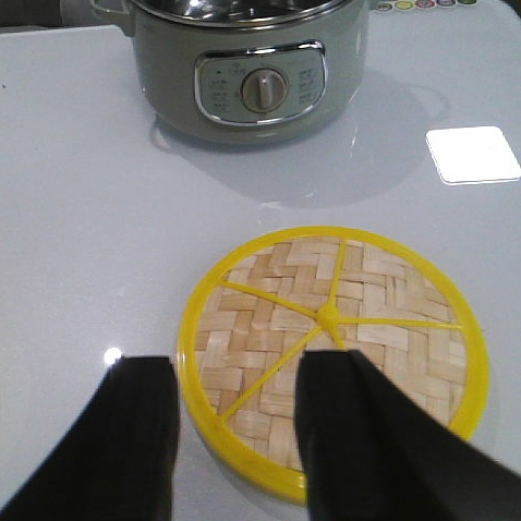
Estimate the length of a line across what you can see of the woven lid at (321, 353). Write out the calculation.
Actual span ≈ 21.7 cm
Opposite edges: (189, 406), (462, 298)
Apparent span = √((462 − 189)² + (406 − 298)²) = 294 px
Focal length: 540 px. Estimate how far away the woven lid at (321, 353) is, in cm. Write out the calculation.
Distance = focal length × actual span / apparent span = 540 × 21.7 / 294 = 39.9 cm
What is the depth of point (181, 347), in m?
0.40
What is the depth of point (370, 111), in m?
0.59
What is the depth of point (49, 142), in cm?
59.5
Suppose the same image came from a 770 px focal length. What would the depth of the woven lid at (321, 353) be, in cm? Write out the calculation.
Distance = focal length × actual span / apparent span = 770 × 21.7 / 294 = 56.8 cm
